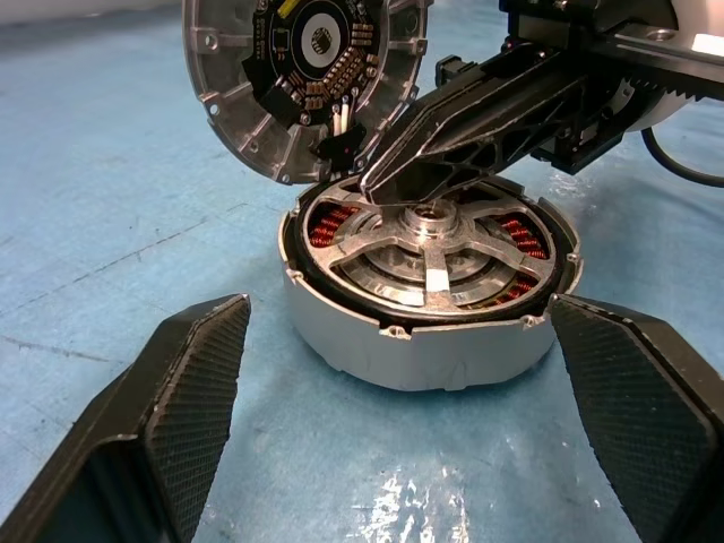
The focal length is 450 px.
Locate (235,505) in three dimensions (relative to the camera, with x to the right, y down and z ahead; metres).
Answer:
(-0.030, 0.054, 0.103)

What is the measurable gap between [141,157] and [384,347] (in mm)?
200

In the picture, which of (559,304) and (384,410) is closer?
(559,304)

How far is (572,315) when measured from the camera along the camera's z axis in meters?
0.09

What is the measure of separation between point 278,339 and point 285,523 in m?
0.06

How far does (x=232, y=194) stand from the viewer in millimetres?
214

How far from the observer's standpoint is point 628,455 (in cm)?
7.4

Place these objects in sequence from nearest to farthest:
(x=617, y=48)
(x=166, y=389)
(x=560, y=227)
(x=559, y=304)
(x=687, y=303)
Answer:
(x=166, y=389) < (x=559, y=304) < (x=617, y=48) < (x=560, y=227) < (x=687, y=303)

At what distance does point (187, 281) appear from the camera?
16.3 cm

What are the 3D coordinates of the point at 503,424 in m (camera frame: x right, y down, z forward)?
(0.039, 0.041, 0.122)

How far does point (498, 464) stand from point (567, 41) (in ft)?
0.39

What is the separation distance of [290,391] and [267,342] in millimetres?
21

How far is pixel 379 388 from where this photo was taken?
13.0cm

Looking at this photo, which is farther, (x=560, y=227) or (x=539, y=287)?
(x=560, y=227)

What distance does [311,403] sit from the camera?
0.12 m

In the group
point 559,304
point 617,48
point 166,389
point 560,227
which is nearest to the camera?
point 166,389

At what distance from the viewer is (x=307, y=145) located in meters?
0.15

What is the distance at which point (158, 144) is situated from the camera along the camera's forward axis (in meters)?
0.26

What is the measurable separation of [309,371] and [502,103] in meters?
0.10

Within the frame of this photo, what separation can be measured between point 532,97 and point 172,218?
152 millimetres

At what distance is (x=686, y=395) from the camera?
0.06 m

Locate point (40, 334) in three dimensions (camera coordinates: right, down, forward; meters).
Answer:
(-0.104, 0.019, 0.140)

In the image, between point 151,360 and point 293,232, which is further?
point 293,232
